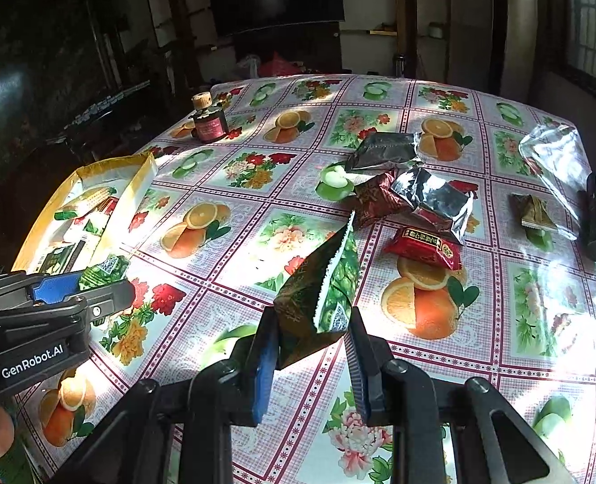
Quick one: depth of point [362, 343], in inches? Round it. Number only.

4

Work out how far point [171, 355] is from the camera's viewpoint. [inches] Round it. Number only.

7

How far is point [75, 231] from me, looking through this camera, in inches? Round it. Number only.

12

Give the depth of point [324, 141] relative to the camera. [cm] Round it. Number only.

39

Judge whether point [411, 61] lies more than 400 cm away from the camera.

nope

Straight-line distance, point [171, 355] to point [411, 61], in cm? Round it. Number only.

232

